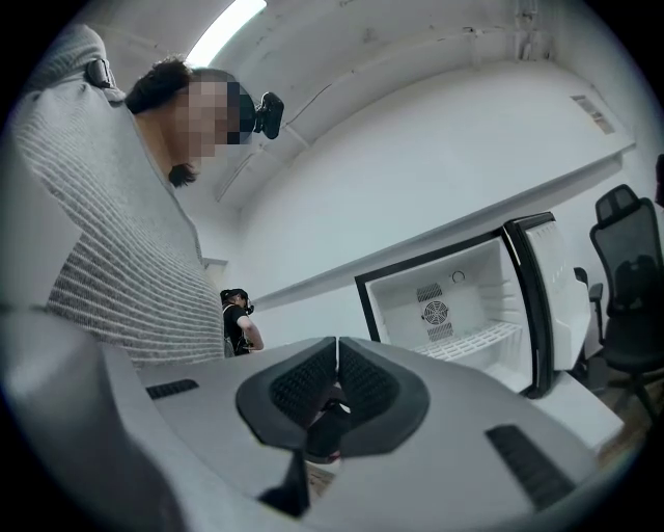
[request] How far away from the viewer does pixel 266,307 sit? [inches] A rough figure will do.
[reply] Approx. 70 inches.
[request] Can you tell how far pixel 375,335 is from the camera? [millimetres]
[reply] Approx. 340 millimetres.
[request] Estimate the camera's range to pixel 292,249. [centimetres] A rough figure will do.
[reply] Approx. 155 centimetres.
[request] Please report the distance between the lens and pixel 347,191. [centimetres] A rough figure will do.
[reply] Approx. 130 centimetres.
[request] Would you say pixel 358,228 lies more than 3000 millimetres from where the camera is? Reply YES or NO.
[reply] NO.
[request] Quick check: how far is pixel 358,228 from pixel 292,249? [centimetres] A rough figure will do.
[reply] Approx. 72 centimetres.
